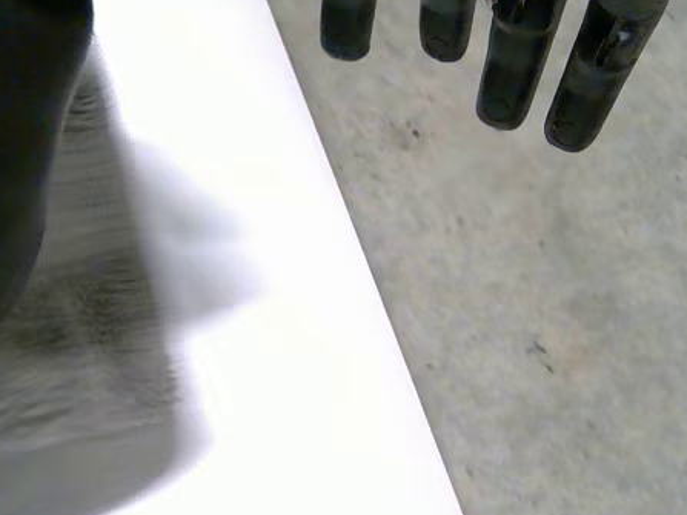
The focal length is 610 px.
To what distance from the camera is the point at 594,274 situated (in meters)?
0.473

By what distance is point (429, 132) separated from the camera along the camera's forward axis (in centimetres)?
50.1

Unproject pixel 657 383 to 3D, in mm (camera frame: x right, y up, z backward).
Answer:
(240, -97, -465)

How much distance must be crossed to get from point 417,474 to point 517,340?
0.137 metres

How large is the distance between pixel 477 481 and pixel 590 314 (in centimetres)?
17.0

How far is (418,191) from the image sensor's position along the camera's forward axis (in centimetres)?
50.7

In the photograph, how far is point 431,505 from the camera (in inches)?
17.37

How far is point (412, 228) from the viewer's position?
511 mm

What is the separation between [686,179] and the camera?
45.0 cm

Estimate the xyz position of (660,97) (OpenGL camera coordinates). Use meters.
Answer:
(0.232, 0.117, -0.451)

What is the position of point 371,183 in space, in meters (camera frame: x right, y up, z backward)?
(0.023, 0.062, -0.518)

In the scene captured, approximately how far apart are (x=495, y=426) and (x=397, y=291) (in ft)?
0.455

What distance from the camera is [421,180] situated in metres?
0.505

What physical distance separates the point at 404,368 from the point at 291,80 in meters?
0.257

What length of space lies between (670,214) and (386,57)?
0.827 ft

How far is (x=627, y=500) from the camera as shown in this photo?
0.477 meters

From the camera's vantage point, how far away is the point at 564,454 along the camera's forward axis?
48.8cm

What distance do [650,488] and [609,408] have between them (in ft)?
0.228
